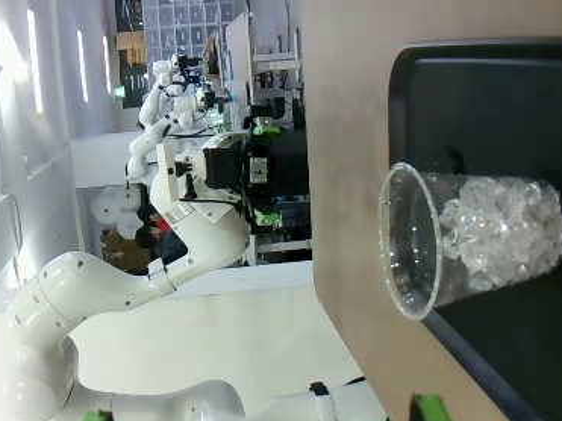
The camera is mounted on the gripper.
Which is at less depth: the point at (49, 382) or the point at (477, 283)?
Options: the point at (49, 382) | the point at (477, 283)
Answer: the point at (477, 283)
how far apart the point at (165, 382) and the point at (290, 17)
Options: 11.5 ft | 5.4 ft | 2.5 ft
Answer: 11.5 ft
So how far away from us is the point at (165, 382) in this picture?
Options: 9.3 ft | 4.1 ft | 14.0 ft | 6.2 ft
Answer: 6.2 ft
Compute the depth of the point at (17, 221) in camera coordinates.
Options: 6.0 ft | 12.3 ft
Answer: 12.3 ft
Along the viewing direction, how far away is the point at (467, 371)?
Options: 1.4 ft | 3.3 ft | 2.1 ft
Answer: 1.4 ft
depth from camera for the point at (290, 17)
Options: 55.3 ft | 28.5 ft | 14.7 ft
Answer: 14.7 ft
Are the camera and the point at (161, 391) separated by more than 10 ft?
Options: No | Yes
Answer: No
